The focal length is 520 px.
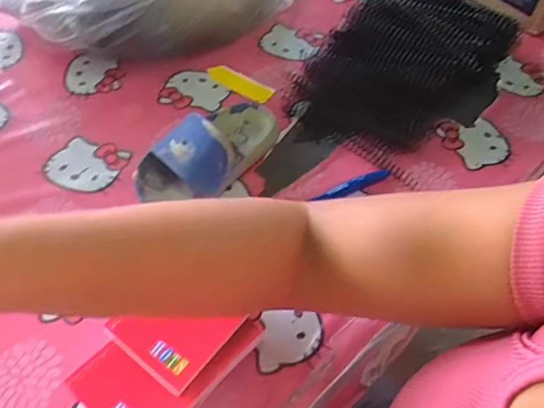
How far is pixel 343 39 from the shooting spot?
0.628 metres

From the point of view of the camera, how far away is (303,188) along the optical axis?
0.551 meters

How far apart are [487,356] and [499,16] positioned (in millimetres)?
539

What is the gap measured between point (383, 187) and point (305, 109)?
5.30 inches

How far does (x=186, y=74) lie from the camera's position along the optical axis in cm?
65.4

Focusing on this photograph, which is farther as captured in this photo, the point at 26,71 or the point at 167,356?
the point at 26,71

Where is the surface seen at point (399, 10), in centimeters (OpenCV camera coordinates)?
(15.5, -23.6, 63.2)

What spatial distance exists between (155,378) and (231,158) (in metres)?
0.227

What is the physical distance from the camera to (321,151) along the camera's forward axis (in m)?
0.585

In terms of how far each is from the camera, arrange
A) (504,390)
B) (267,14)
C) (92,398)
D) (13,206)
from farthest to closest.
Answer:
(267,14), (13,206), (92,398), (504,390)

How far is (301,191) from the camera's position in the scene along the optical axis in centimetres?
54.6

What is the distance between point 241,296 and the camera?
0.300 meters

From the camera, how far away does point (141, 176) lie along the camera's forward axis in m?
0.533

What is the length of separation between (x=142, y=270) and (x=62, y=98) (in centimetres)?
43.8

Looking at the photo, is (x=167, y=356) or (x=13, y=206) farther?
(x=13, y=206)

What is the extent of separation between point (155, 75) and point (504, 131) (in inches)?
16.65

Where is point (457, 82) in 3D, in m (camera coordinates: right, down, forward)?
(0.207, -0.136, 0.583)

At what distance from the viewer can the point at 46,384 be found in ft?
1.377

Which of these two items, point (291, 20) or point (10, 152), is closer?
point (10, 152)

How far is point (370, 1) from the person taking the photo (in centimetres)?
66.4

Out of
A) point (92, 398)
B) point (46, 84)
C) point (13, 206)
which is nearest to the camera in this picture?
point (92, 398)

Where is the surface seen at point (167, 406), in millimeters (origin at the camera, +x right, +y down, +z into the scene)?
(-75, 145, 374)

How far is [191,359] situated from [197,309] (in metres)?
0.116
